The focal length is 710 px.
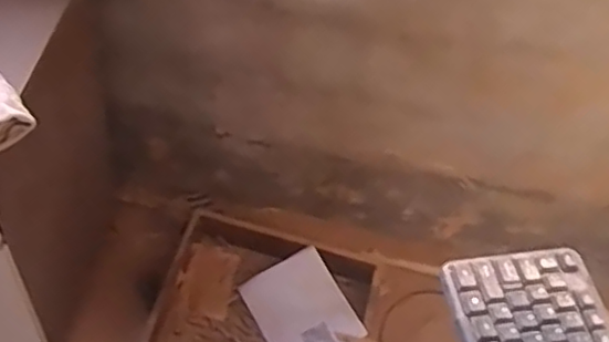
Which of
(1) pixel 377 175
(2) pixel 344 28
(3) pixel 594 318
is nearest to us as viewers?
(3) pixel 594 318

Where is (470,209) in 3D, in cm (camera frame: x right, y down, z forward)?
(37.7, 9.0, 166.2)

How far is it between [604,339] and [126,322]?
1160 millimetres

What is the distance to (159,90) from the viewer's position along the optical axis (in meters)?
1.530

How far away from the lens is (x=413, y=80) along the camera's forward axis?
144.6 centimetres

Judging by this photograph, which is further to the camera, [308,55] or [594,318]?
[308,55]

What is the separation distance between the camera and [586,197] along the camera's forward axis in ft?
5.048

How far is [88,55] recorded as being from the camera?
4.676 feet

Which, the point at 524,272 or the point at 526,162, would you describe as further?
the point at 526,162

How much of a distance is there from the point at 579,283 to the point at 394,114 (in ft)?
3.051

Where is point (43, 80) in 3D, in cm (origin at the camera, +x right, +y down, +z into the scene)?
(-47.0, -16.4, 125.6)

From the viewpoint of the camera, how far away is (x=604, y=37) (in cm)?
130.1

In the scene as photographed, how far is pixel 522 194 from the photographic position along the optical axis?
159.3 centimetres

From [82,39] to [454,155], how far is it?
82.3cm

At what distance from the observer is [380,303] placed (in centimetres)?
172.6

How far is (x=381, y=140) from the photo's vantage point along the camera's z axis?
160.3cm

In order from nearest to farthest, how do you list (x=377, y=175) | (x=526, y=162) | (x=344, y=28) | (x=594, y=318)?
(x=594, y=318) → (x=344, y=28) → (x=526, y=162) → (x=377, y=175)

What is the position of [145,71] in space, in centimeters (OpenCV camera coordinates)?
(-33.6, -21.0, 148.9)

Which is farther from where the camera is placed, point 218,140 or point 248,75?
point 218,140

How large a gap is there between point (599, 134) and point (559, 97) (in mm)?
111

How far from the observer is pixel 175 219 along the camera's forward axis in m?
1.832

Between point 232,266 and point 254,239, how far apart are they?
8.5cm

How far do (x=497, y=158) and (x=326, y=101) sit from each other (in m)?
0.384
